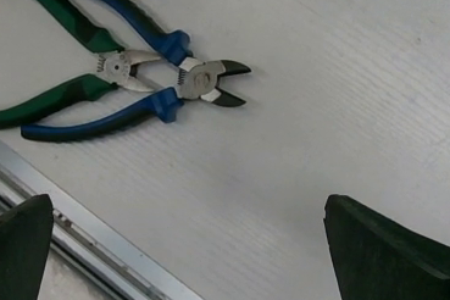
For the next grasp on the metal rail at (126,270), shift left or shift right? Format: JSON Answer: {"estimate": "left"}
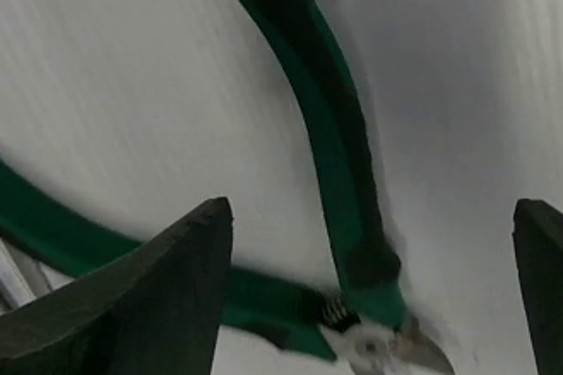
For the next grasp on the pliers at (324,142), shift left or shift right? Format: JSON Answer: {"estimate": "left"}
